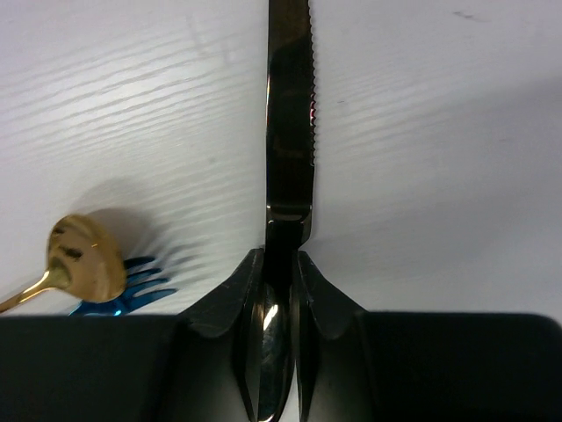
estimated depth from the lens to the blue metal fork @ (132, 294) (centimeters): 15.4
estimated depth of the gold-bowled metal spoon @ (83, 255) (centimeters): 13.2
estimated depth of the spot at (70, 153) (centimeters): 14.5
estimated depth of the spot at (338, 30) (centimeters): 12.8
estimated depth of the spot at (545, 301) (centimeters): 14.9
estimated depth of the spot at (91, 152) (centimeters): 14.4
